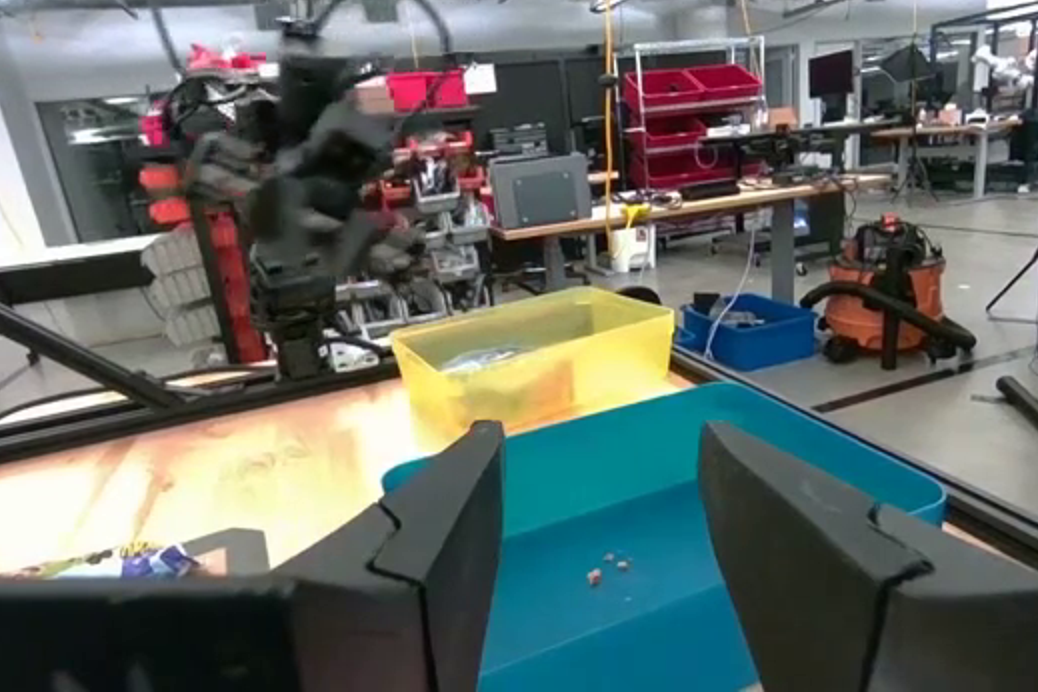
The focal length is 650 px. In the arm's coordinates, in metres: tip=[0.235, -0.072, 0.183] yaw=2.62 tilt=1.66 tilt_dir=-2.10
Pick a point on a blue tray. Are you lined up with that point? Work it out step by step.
Blue tray: pixel (663, 541)
Going straight down, the gripper lands: below the image
Gap right in the image ~ 0.045 m
Gap up in the image ~ 0.255 m
Image right, in the arm's axes = (cos(yaw), sin(yaw)) = (cos(2.62), sin(2.62)) = (-0.867, 0.498)
Image up, in the arm's axes = (-sin(yaw), cos(yaw)) = (-0.498, -0.867)
Move = gap right * image right + gap up * image up = 0.045 * (-0.867, 0.498) + 0.255 * (-0.498, -0.867) = (-0.166, -0.199) m
Target = tip + move = (0.235, -0.072) + (-0.166, -0.199) = (0.069, -0.271) m
Length of the move = sqrt((-0.166)**2 + (-0.199)**2) = 0.259 m
Lined up (within 0.02 m)? 0.259 >= 0.02, so no
